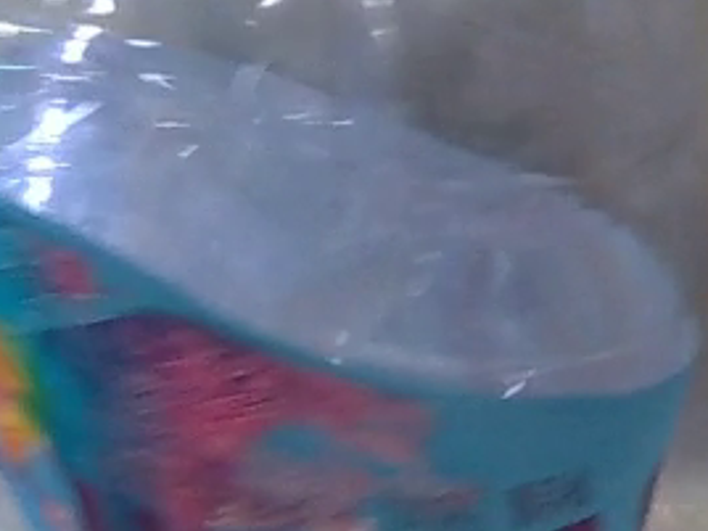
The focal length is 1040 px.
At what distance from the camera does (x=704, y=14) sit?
4.35 inches

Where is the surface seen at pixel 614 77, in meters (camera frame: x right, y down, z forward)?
(0.030, -0.022, 0.118)

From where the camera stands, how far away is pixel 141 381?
95mm

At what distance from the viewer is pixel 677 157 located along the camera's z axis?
0.389 ft

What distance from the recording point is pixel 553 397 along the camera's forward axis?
8.5cm

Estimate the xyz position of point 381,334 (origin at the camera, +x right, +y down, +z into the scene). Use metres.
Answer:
(0.002, 0.006, 0.088)

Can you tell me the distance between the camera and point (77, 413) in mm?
99

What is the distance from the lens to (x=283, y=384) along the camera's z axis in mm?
89

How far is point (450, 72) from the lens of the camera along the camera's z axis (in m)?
0.121

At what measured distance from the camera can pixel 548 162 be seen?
0.406 ft

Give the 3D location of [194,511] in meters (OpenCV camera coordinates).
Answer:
(-0.014, 0.022, 0.096)

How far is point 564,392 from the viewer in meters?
0.085

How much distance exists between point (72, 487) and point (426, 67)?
0.059 m

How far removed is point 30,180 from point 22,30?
0.190ft
